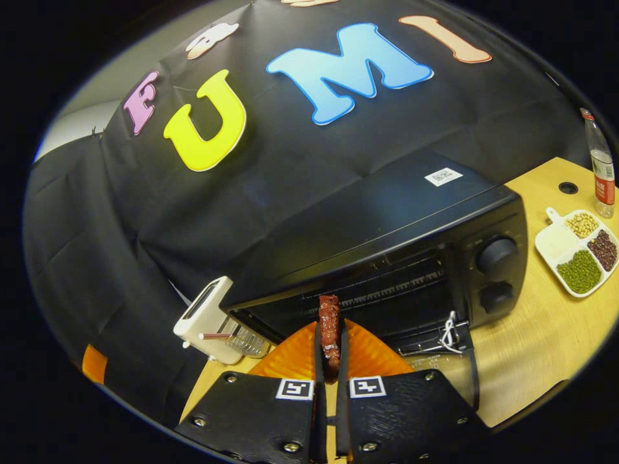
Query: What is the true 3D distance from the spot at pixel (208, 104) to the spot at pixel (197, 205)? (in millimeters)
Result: about 353 mm
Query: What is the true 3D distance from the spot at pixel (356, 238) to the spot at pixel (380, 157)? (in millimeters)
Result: about 326 mm
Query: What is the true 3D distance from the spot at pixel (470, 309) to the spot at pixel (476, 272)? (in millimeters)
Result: about 64 mm
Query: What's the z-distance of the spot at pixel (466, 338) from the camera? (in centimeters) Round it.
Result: about 14 cm
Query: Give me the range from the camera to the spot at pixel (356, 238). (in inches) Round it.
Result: about 6 in
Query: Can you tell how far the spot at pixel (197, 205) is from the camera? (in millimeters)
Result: about 565 mm
